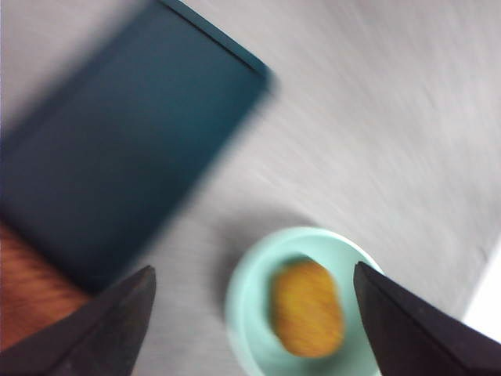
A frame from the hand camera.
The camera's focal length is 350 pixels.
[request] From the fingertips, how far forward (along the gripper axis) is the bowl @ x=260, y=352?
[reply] 13.0 centimeters
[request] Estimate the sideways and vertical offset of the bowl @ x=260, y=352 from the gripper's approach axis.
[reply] 0.2 centimeters to the right / 16.6 centimeters down
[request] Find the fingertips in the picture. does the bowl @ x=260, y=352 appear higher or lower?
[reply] lower
